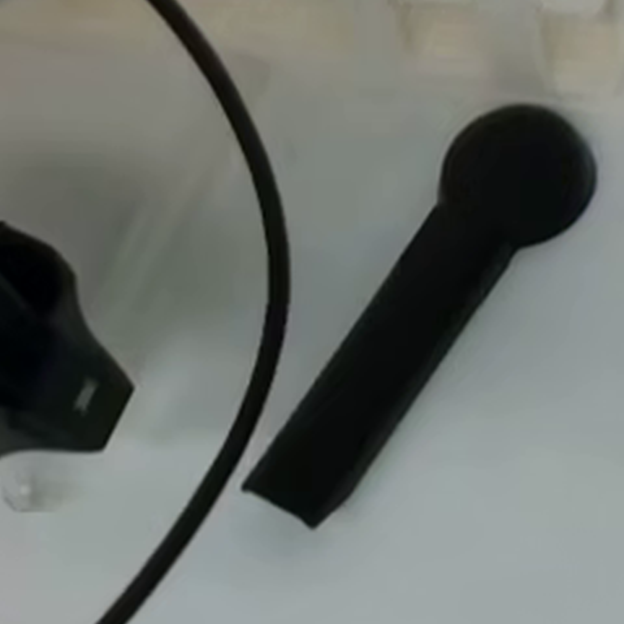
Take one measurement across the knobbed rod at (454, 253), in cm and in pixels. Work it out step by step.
True size: about 13.7 cm
Opposite edges: (257, 493), (565, 119)
Size in the image = sqrt((565 - 257)^2 + (493 - 119)^2) = 484 px
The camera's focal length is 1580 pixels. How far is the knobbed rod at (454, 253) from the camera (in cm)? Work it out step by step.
Depth = focal length * true size / size in the image = 1580 * 13.7 / 484 = 44.7 cm
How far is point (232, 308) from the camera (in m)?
0.454
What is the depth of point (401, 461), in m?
0.425
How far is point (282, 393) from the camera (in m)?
0.437
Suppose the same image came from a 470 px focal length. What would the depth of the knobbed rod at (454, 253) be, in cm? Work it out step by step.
Depth = focal length * true size / size in the image = 470 * 13.7 / 484 = 13.3 cm
